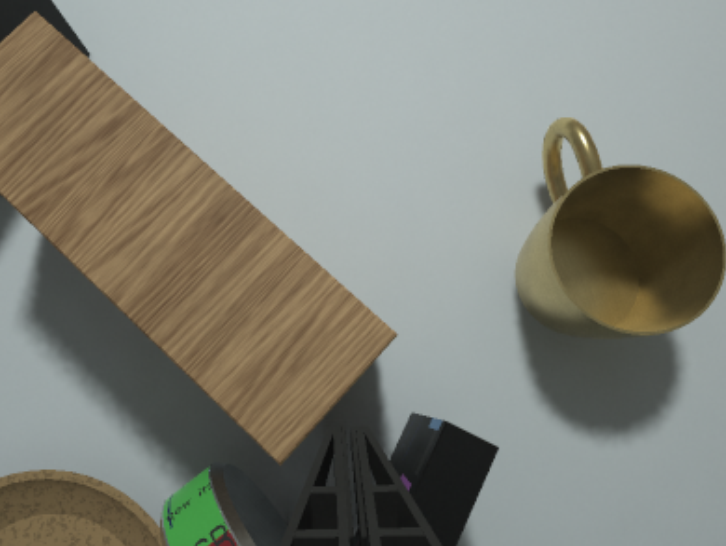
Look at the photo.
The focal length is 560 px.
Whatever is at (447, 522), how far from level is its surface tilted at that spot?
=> 0°.
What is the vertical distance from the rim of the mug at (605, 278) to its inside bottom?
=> 6.2 centimeters.
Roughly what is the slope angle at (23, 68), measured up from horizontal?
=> 0°.
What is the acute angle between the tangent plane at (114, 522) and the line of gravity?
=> 61°.
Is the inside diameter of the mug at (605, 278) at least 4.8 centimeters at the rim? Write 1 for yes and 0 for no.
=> 1
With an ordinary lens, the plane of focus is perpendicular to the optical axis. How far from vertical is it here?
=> 78°.
